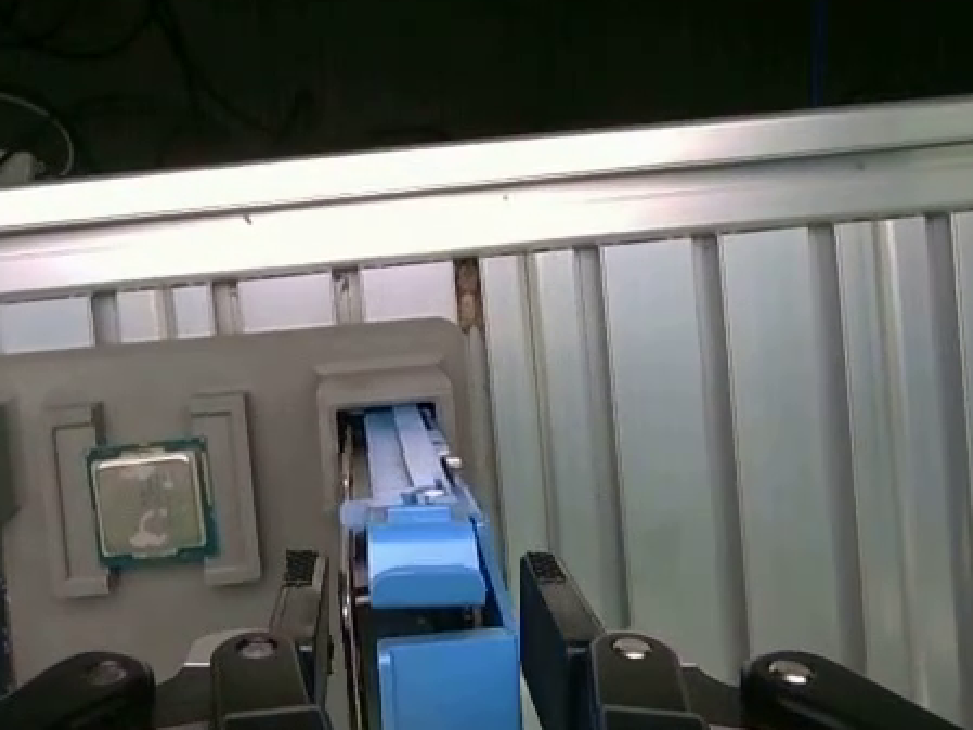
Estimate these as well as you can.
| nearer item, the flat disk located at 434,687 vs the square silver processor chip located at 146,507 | flat disk |
